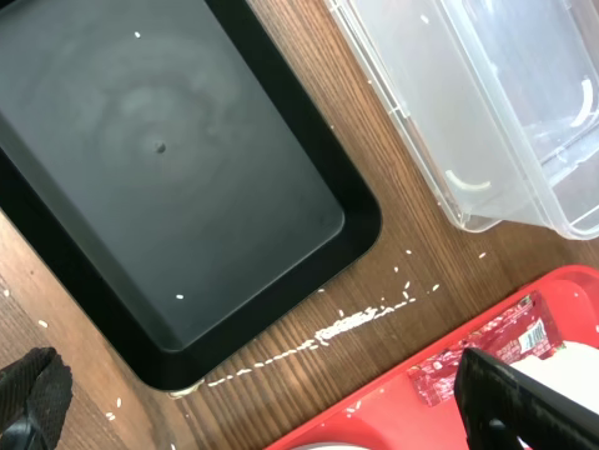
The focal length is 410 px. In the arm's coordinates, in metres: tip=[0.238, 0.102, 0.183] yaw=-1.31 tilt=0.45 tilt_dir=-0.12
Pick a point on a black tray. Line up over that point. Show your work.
Black tray: at (125, 114)
Where the gripper would land: (212, 261)
Error right in the picture ~ -0.060 m
Error up in the picture ~ 0.101 m
Picture right, in the arm's axes = (cos(yaw), sin(yaw)) = (cos(-1.31), sin(-1.31)) = (0.258, -0.966)
Picture up, in the arm's axes = (-sin(yaw), cos(yaw)) = (0.966, 0.258)
Move = error right * picture right + error up * picture up = -0.060 * (0.258, -0.966) + 0.101 * (0.966, 0.258) = (0.082, 0.084) m
Goal = tip + move = (0.238, 0.102) + (0.082, 0.084) = (0.320, 0.186) m
Distance to move = sqrt(0.082**2 + 0.084**2) = 0.117 m
Lined up before the move (within 0.02 m)? 0.117 >= 0.02, so no
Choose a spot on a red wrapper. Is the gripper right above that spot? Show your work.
Red wrapper: at (518, 335)
Where the gripper would land: (212, 261)
Error right in the picture ~ 0.249 m
Error up in the picture ~ -0.064 m
Picture right, in the arm's axes = (cos(yaw), sin(yaw)) = (cos(-1.31), sin(-1.31)) = (0.258, -0.966)
Picture up, in the arm's axes = (-sin(yaw), cos(yaw)) = (0.966, 0.258)
Move = error right * picture right + error up * picture up = 0.249 * (0.258, -0.966) + (-0.064) * (0.966, 0.258) = (0.002, -0.257) m
Goal = tip + move = (0.238, 0.102) + (0.002, -0.257) = (0.240, -0.155) m
Distance to move = sqrt(0.002**2 + (-0.257)**2) = 0.257 m
Lined up (within 0.02 m)? 0.257 >= 0.02, so no
